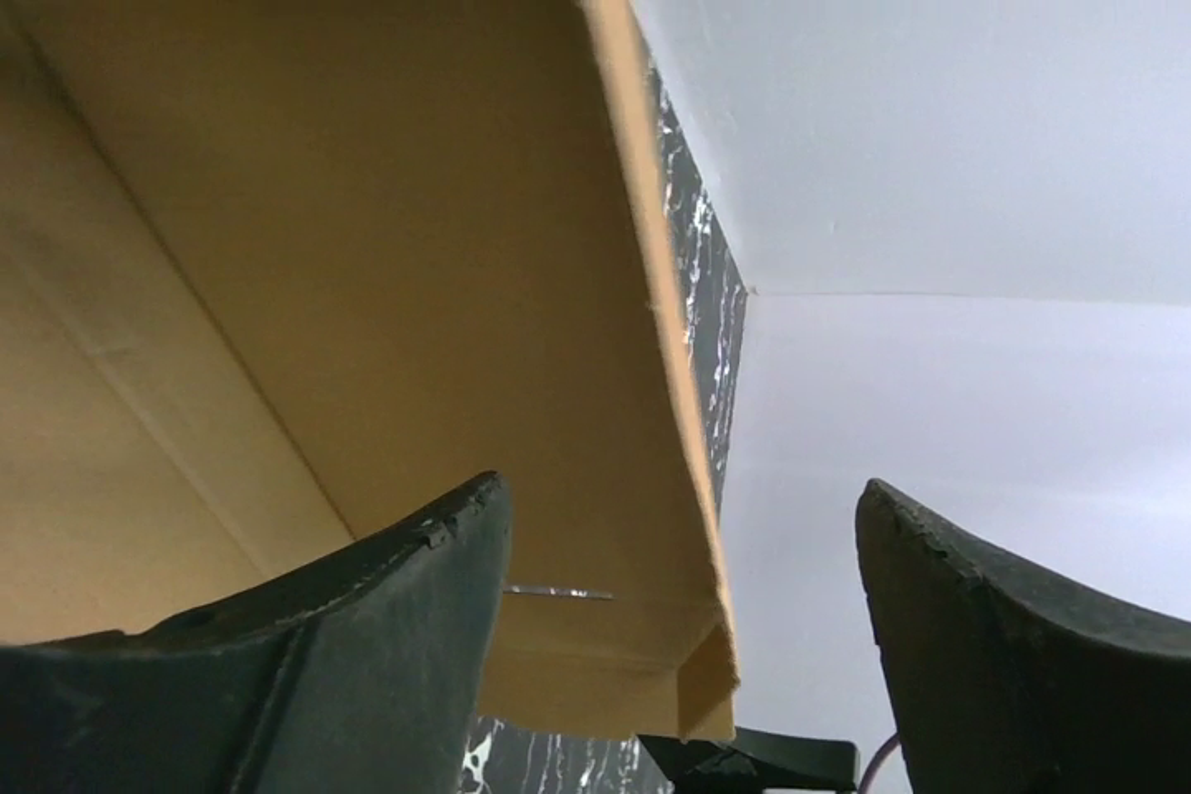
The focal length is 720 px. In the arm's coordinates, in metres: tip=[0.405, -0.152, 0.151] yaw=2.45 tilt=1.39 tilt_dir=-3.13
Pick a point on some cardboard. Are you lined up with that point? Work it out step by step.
Cardboard: pixel (363, 177)
Where the gripper would land, going straight down: (151, 447)
Gap right in the picture ≈ -0.002 m
Gap up in the picture ≈ 0.064 m
Picture right, in the arm's axes = (cos(yaw), sin(yaw)) = (cos(2.45), sin(2.45)) = (-0.770, 0.638)
Picture up, in the arm's axes = (-sin(yaw), cos(yaw)) = (-0.638, -0.770)
Move = gap right × picture right + gap up × picture up = -0.002 × (-0.770, 0.638) + 0.064 × (-0.638, -0.770) = (-0.039, -0.051) m
Target = tip + move = (0.405, -0.152) + (-0.039, -0.051) = (0.366, -0.203) m
Length of the move = √((-0.039)² + (-0.051)²) = 0.064 m
Lined up (within 0.02 m)? 0.064 ≥ 0.02, so no
